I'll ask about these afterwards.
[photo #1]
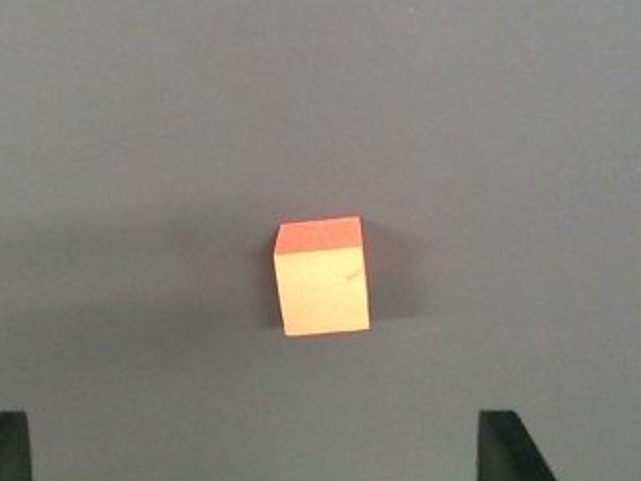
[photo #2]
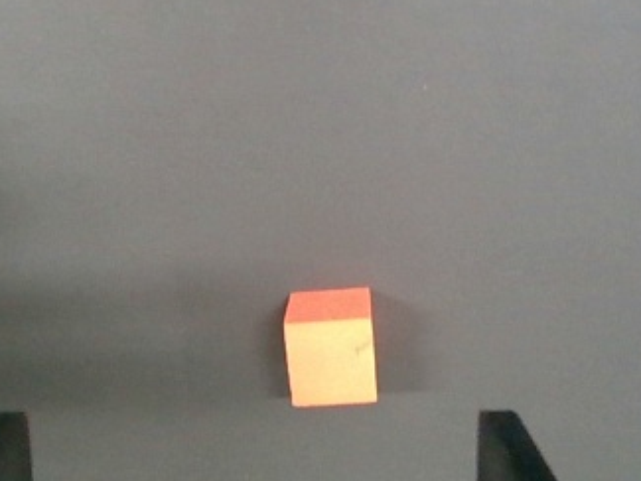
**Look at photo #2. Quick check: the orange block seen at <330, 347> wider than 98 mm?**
No.

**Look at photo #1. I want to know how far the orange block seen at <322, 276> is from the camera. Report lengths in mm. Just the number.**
524

